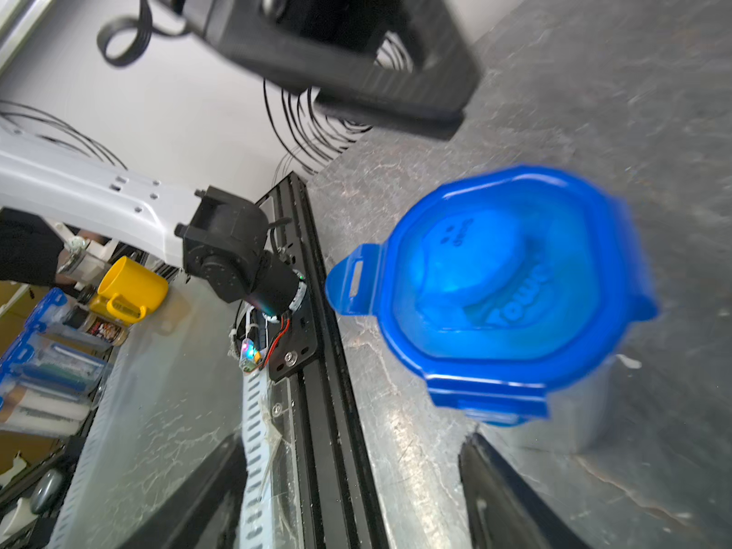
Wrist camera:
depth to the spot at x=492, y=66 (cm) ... 43
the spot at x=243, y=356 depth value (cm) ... 36
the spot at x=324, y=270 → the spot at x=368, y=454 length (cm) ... 23
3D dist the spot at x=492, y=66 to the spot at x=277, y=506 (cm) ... 55
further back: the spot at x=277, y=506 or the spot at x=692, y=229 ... spot at x=277, y=506
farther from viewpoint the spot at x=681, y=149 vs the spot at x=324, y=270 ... spot at x=324, y=270
